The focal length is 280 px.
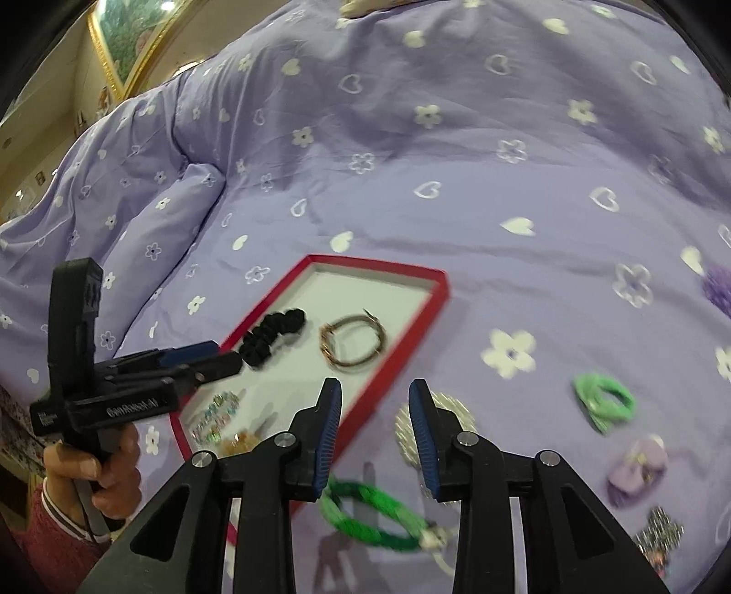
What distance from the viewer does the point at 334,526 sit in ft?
0.479

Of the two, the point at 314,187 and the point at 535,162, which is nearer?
the point at 535,162

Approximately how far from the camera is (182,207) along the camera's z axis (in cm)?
57.5

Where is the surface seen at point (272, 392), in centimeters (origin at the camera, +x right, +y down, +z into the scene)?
(-9.9, 8.0, 26.6)

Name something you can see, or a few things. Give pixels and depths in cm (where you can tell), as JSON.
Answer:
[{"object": "green hair tie", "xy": [603, 402]}, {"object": "green bracelet", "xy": [370, 514]}, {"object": "tray", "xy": [398, 361], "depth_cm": 21.6}, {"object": "lilac clip", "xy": [638, 466]}, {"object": "purple scrunchie", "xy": [720, 286]}, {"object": "glittery clip", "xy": [660, 533]}]

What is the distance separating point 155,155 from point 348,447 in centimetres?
101.3

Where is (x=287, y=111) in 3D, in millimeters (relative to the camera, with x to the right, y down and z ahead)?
(-163, -393, 426)

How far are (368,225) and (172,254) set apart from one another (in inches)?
21.16

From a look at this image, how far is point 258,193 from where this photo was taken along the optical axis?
557mm

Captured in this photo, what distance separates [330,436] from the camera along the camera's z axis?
0.291ft

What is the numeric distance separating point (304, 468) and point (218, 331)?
1.174 feet

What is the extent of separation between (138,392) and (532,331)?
0.902ft

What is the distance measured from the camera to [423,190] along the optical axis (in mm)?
361

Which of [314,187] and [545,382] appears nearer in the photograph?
[545,382]

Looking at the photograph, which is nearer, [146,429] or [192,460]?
[192,460]

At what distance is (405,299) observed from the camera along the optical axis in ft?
0.925

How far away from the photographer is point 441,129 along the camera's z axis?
14.19 inches

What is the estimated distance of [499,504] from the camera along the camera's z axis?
0.165 ft
